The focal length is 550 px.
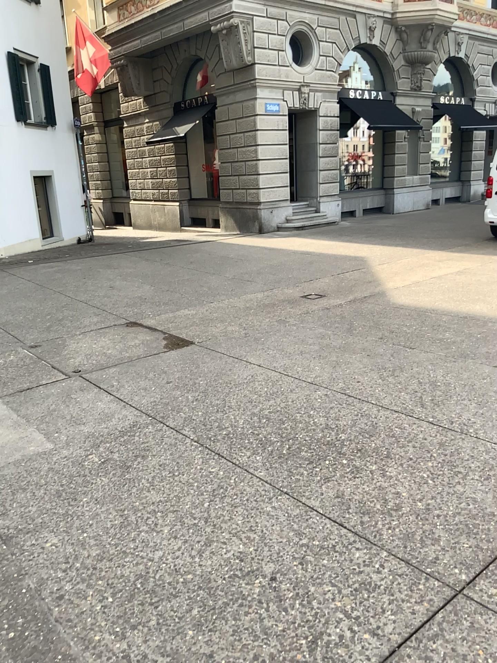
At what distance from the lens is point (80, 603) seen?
6.54 feet

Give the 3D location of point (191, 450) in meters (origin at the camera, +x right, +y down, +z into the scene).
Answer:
(-0.31, 0.70, 3.05)

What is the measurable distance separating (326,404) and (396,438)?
61cm

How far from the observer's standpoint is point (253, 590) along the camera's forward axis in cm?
200

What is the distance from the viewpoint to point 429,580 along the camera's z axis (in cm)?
199

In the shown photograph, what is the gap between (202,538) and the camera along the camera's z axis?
7.55ft

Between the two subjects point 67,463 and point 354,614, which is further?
point 67,463

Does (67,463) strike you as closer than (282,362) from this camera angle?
Yes

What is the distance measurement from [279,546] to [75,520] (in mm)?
936

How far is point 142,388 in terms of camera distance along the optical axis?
401 cm

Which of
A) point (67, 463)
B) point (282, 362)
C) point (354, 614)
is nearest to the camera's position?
point (354, 614)

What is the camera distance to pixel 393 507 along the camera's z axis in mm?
2424

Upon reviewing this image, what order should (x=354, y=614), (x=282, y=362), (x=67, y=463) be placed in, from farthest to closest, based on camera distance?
(x=282, y=362)
(x=67, y=463)
(x=354, y=614)

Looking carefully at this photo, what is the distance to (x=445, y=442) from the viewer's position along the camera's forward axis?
9.63 ft

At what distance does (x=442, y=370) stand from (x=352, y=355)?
721mm

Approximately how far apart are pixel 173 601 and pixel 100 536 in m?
0.53

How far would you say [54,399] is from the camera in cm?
391

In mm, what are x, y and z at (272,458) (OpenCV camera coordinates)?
(129, 710, 2918)

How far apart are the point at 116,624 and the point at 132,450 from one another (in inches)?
49.4

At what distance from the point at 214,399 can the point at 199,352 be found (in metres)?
1.07

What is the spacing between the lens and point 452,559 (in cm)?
208

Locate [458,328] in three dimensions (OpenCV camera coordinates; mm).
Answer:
(1867, 42, 4887)
